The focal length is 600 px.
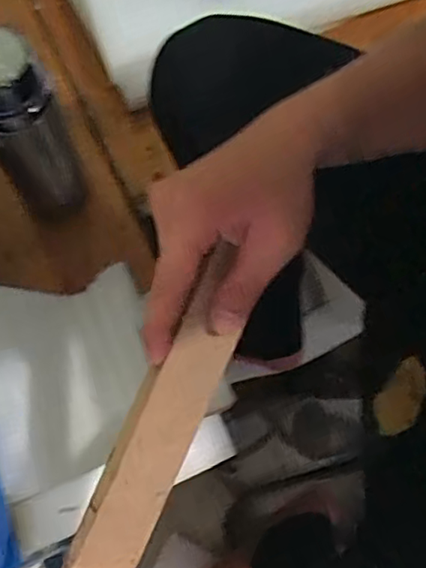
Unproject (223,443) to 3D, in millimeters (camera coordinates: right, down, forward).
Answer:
(8, 121, 463)

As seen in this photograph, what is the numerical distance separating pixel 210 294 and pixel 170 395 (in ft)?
0.201

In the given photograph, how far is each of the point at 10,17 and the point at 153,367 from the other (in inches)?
27.37

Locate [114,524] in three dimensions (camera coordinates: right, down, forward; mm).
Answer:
(-57, 138, 353)

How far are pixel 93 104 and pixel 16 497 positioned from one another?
47.6 cm

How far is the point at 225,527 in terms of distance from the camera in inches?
36.26

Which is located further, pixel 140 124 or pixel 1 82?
pixel 140 124

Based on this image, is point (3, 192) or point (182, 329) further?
point (3, 192)

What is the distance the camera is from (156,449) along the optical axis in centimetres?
34.6

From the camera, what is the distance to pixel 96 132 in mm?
719

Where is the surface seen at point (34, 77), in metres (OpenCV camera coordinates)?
(-0.149, -0.172, 0.491)

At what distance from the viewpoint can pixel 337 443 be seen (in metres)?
0.894

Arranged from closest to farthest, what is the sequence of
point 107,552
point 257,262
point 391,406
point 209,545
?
1. point 257,262
2. point 107,552
3. point 391,406
4. point 209,545

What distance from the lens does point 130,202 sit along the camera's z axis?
72.0 centimetres

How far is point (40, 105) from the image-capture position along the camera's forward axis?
0.517 m

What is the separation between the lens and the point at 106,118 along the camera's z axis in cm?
73.7

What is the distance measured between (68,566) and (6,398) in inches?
7.25

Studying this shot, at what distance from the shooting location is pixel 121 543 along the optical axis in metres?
0.360

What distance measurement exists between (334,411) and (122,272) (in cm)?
45.3

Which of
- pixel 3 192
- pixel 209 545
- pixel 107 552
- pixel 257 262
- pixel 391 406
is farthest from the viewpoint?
pixel 209 545

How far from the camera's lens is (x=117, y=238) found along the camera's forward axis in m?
0.699

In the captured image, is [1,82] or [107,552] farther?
[1,82]

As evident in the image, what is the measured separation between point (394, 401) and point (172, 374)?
34.5 centimetres
